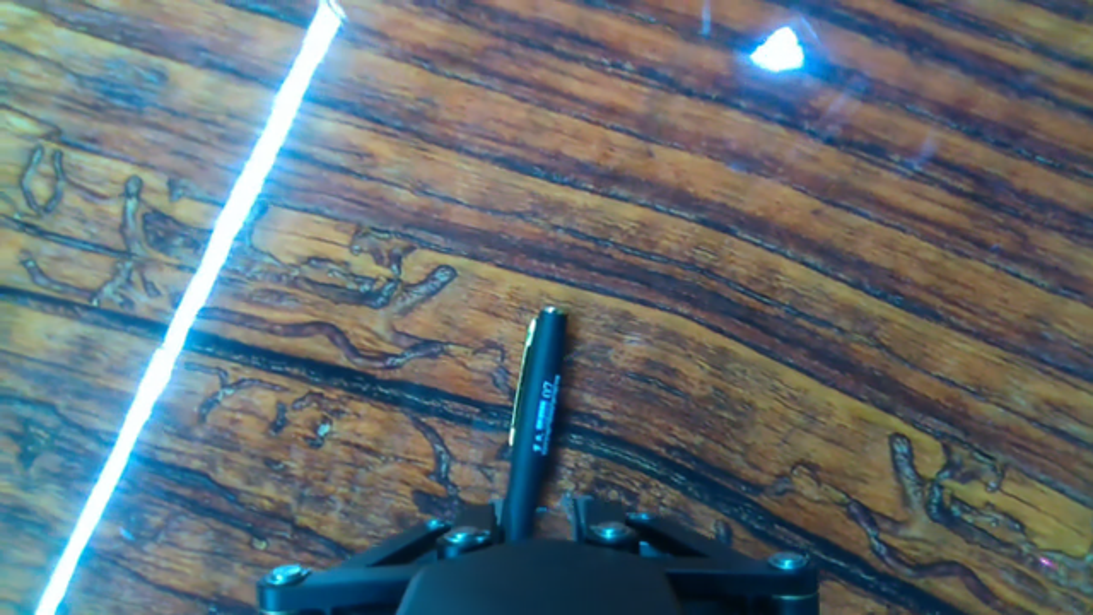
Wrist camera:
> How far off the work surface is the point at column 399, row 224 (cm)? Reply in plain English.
Relative to the work surface, the height of the point at column 399, row 224 is 0.0 cm.
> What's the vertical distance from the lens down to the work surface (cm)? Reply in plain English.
The lens's height over the work surface is 29.2 cm.
